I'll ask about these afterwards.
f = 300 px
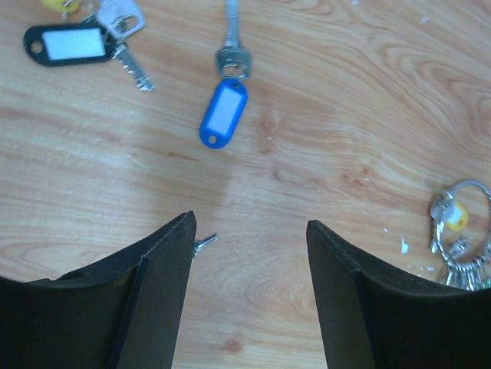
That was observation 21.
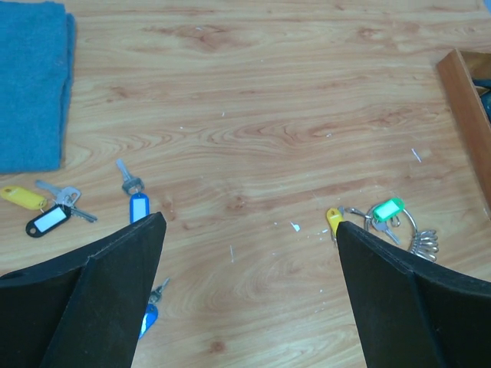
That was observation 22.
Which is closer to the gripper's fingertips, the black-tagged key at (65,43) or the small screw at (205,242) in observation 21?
the small screw
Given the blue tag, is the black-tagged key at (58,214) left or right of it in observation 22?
left
